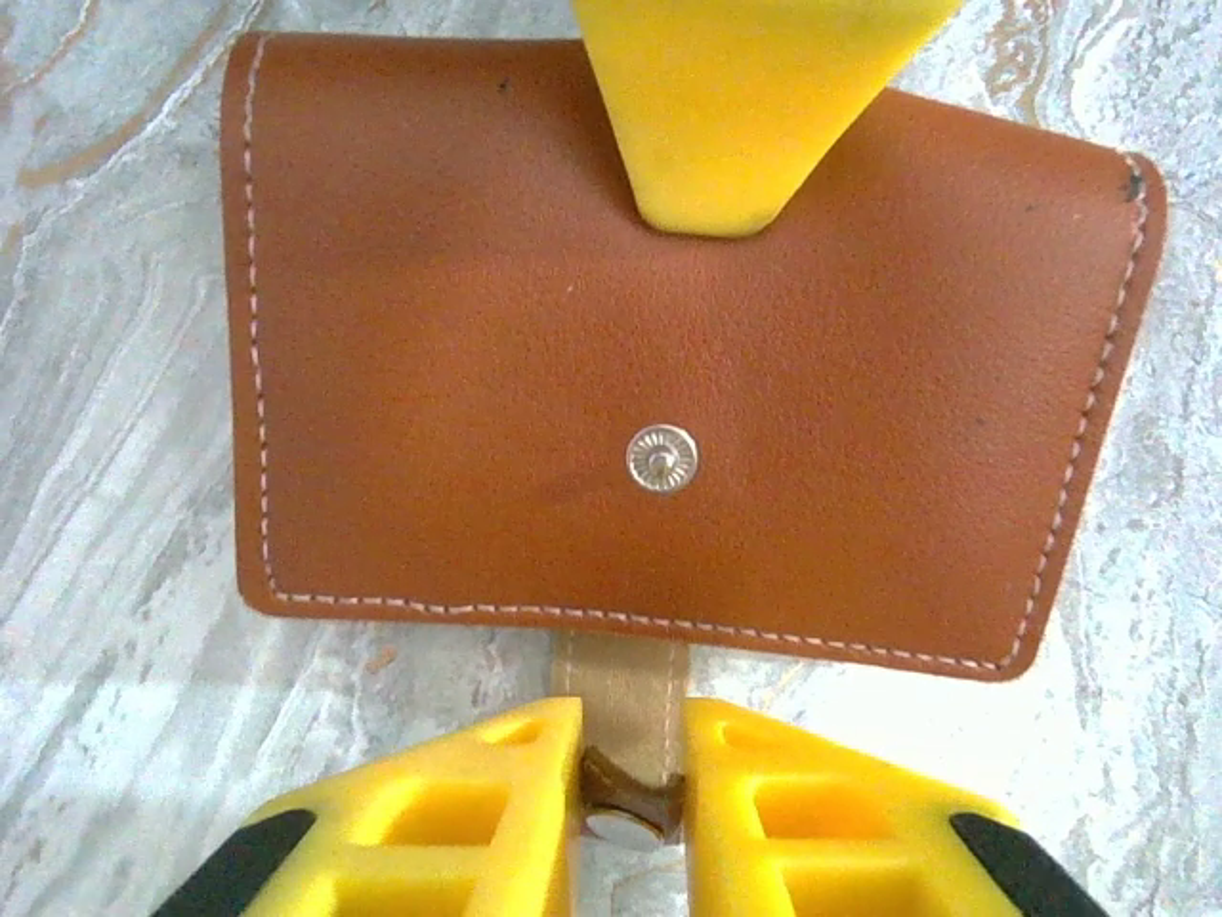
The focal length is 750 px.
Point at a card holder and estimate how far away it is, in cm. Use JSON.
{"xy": [650, 362], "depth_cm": 8.9}
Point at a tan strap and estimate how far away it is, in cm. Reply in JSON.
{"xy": [621, 681], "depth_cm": 10.4}
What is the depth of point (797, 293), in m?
0.087
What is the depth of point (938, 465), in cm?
9.1
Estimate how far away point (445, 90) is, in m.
0.084
